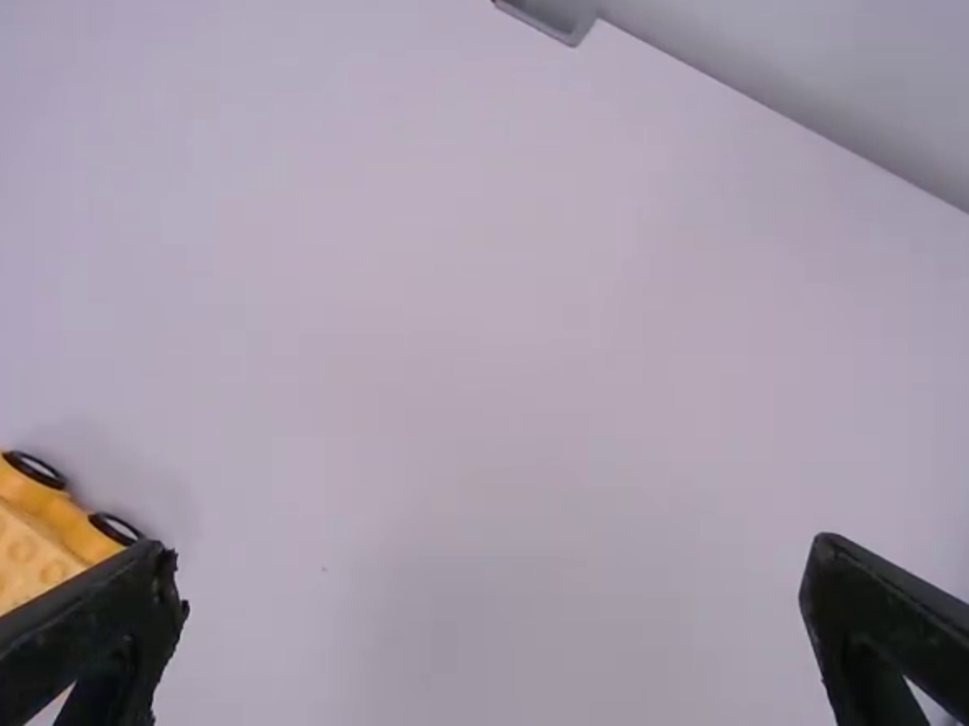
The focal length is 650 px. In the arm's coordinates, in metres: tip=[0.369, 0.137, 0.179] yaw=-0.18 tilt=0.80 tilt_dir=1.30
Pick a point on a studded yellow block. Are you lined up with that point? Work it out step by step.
Studded yellow block: at (23, 535)
Where the gripper would land if it went straight down: (448, 571)
Offset right in the image ≈ -0.169 m
Offset up in the image ≈ 0.014 m
Image right, in the arm's axes = (cos(yaw), sin(yaw)) = (cos(-0.18), sin(-0.18)) = (0.984, -0.179)
Image up, in the arm's axes = (-sin(yaw), cos(yaw)) = (0.179, 0.984)
Move = offset right × image right + offset up × image up = -0.169 × (0.984, -0.179) + 0.014 × (0.179, 0.984) = (-0.164, 0.044) m
New position = tip + move = (0.369, 0.137) + (-0.164, 0.044) = (0.205, 0.181) m
Length of the move = √((-0.164)² + 0.044²) = 0.170 m
Lined up (within 0.02 m)? 0.170 ≥ 0.02, so no
